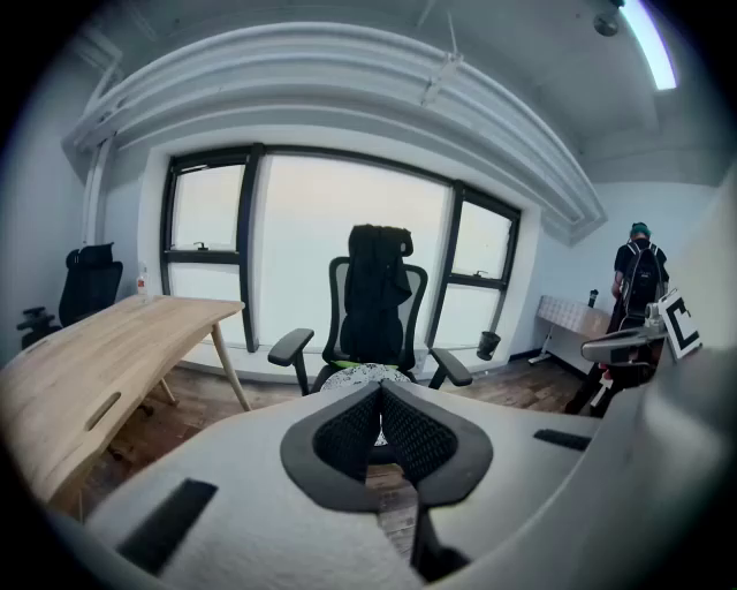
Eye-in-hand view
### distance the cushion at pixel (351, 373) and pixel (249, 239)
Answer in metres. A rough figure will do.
Approximately 1.23 m.

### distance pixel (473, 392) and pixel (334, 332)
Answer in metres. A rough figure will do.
Approximately 1.37 m.

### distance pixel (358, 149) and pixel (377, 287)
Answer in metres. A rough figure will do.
Approximately 1.13 m.

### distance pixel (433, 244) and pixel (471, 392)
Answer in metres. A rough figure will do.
Approximately 1.38 m.

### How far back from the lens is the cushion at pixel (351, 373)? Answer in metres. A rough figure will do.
Approximately 0.77 m.

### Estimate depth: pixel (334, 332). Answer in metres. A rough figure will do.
Approximately 0.85 m.

